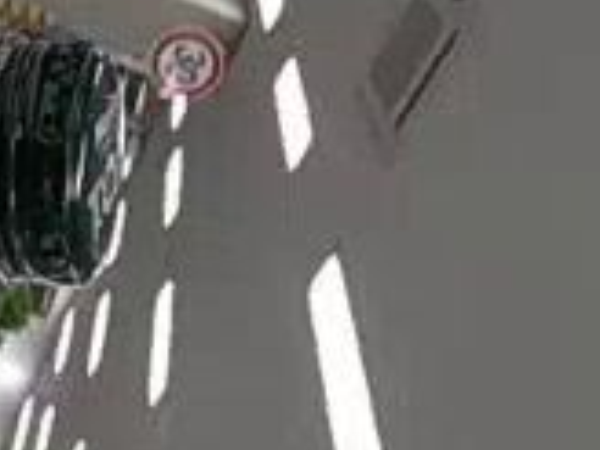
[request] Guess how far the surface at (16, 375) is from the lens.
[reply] 10.82 m
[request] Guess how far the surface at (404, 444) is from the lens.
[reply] 3.30 m
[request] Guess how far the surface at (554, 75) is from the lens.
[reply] 3.19 m
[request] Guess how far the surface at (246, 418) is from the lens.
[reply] 4.85 m
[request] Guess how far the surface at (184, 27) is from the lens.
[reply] 8.29 m
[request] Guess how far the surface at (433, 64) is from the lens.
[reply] 4.08 m
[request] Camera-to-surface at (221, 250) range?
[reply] 6.59 m
